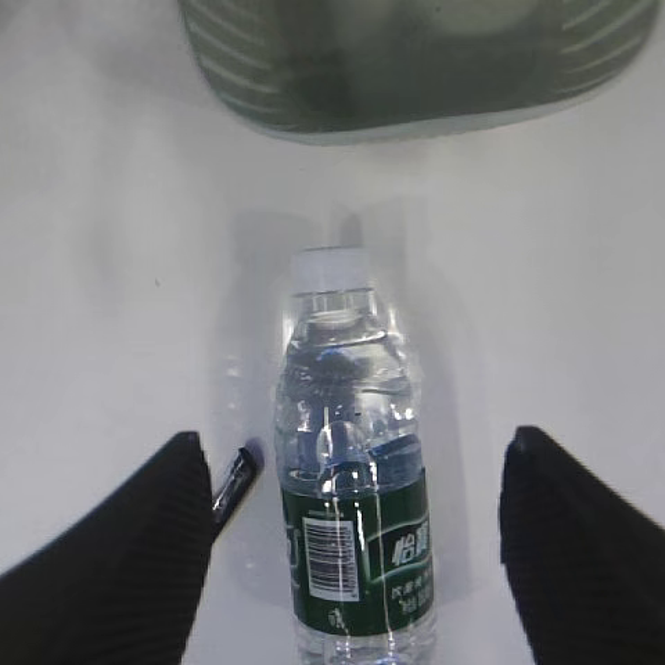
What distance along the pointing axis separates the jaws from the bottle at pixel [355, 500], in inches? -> 4
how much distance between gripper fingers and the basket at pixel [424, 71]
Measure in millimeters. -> 214
